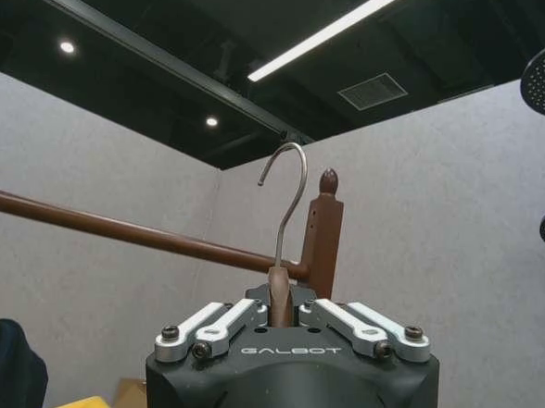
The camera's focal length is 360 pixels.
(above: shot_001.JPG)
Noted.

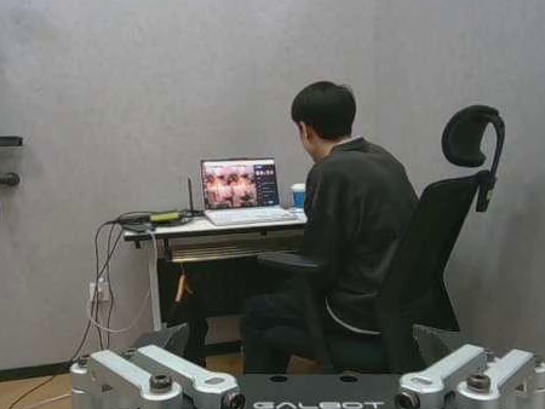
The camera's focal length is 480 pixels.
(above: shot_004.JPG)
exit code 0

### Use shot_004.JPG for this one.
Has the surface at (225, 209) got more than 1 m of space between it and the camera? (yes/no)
Yes.

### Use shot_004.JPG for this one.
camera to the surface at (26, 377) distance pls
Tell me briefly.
The camera is 2.21 m from the surface at (26, 377).

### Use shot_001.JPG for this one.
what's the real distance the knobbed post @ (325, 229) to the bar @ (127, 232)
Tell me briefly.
I'd say 0.25 m.

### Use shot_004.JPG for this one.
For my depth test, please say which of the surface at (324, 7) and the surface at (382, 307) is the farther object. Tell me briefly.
The surface at (324, 7).

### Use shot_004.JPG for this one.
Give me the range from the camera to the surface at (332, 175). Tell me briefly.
Depth: 1.35 m.

